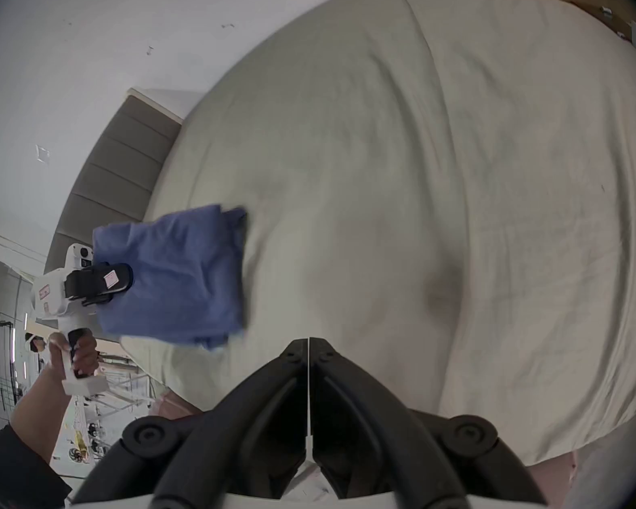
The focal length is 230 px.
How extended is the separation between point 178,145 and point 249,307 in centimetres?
86.2

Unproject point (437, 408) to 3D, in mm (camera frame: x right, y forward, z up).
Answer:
(83, 120, -105)

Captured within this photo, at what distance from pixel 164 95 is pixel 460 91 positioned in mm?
1333

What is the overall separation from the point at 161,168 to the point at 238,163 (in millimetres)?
817

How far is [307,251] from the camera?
214 mm

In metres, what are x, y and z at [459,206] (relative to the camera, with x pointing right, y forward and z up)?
(0.105, 0.147, 0.035)

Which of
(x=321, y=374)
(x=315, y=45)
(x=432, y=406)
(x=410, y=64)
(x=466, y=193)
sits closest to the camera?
(x=321, y=374)

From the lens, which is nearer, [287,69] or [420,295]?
[420,295]

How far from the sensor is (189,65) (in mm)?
708

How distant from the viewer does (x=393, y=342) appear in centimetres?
15.1

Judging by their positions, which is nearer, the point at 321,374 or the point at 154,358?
the point at 321,374

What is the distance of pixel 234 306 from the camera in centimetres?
24.0

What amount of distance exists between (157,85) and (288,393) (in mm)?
1386

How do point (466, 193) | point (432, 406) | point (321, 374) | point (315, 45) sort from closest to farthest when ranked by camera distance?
point (321, 374), point (432, 406), point (466, 193), point (315, 45)

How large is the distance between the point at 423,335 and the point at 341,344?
0.211ft

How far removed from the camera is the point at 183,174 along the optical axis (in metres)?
0.533

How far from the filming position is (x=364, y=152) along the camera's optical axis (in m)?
0.207

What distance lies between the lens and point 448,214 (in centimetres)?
15.0

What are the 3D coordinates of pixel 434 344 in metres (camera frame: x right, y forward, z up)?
(0.079, 0.135, -0.061)

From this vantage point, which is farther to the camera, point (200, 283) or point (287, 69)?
point (287, 69)

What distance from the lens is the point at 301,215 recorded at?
23.1cm

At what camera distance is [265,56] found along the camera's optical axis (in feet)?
1.703

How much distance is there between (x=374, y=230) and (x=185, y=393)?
357mm
